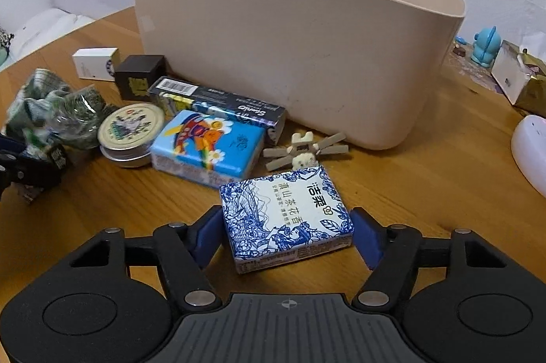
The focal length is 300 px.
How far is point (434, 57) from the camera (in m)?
0.153
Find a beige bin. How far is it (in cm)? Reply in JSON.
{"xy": [291, 42], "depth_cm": 17.5}
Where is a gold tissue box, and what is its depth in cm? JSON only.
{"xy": [535, 81], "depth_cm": 27.9}
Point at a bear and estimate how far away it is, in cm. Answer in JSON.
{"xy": [305, 150], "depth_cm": 19.7}
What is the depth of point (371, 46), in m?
0.155
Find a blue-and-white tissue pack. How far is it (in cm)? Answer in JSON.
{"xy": [287, 219], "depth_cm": 13.5}
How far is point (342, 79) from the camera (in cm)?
17.9
